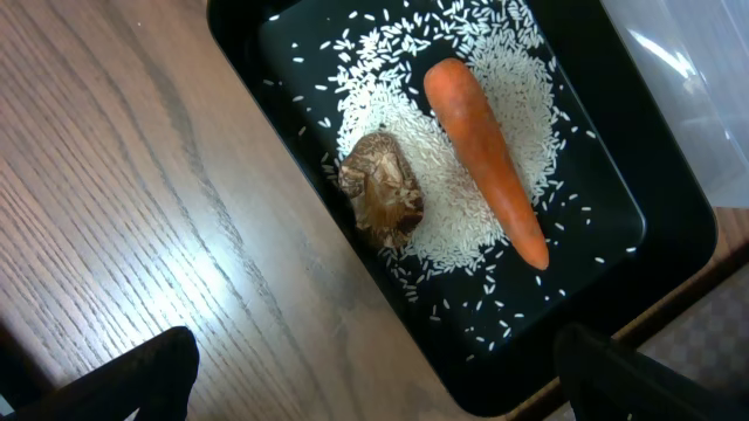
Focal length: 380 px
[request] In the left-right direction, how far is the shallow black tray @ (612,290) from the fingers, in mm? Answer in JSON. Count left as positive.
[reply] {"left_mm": -154}
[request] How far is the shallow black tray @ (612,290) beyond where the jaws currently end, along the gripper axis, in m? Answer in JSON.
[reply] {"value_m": 0.128}
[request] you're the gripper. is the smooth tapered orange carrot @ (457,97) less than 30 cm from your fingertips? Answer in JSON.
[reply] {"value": true}
